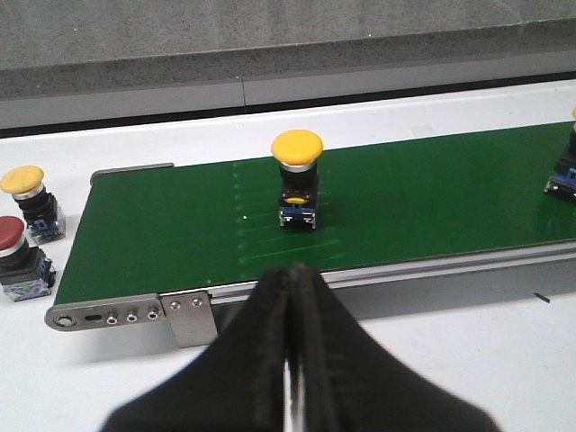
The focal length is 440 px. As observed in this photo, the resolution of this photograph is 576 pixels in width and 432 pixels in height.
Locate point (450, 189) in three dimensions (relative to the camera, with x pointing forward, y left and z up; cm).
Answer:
(38.6, -14.1, 0.6)

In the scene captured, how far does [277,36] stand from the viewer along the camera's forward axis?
1.903ft

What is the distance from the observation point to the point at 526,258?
344mm

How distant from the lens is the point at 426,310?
0.377 meters

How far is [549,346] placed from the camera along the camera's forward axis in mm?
347

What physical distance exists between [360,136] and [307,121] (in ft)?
0.254

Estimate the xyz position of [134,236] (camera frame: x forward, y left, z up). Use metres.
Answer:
(0.360, 0.126, -0.033)

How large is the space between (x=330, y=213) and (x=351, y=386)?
0.307 m

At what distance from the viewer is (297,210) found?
0.343 m

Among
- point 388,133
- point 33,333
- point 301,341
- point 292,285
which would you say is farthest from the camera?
point 388,133

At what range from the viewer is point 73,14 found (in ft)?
2.171

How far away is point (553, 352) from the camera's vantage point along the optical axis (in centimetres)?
34.3

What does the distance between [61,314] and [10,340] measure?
0.101m

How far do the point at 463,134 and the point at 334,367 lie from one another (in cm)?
42.2

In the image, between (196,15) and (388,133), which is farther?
(196,15)

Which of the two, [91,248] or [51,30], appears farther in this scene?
[51,30]

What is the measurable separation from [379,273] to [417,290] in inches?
3.20

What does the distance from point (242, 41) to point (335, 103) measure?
0.519 ft

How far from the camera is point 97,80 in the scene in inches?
22.18

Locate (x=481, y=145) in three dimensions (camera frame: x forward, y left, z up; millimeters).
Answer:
(433, -187, 49)

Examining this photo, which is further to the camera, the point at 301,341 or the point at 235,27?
the point at 235,27

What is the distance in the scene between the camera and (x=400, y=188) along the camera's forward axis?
390 millimetres

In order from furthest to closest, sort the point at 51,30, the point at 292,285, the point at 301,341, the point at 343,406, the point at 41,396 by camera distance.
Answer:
1. the point at 51,30
2. the point at 41,396
3. the point at 292,285
4. the point at 301,341
5. the point at 343,406
